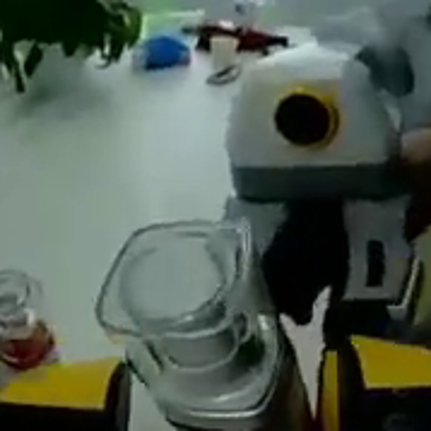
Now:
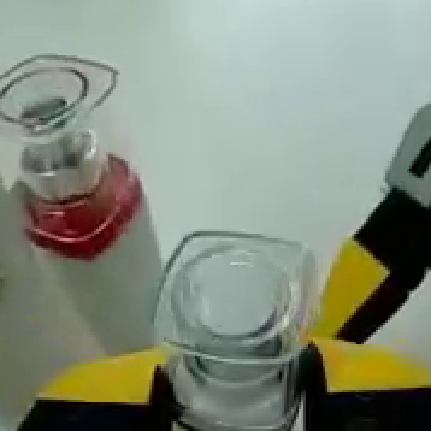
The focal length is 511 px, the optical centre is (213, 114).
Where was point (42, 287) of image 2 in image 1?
[0, 380]
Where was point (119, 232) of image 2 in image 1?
[40, 359]
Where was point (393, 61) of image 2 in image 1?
hidden
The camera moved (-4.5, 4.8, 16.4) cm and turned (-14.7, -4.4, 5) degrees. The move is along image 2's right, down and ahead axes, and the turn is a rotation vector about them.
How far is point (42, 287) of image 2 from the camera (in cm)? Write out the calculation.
Match in image 1: (0, 380)
Lens distortion: too large to triangulate
Estimated depth ≈ 13.5 cm
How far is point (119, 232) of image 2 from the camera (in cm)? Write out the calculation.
Match in image 1: (40, 359)
Lens distortion: too large to triangulate
Estimated depth ≈ 15.4 cm
